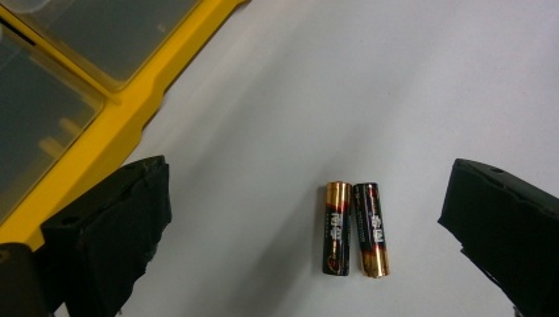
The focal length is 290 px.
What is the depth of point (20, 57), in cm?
10.6
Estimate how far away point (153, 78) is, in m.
0.162
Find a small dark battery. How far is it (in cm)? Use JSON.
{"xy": [338, 188], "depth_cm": 15.7}
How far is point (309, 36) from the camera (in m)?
0.195
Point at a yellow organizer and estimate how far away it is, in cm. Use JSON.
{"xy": [121, 44], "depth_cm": 14.1}
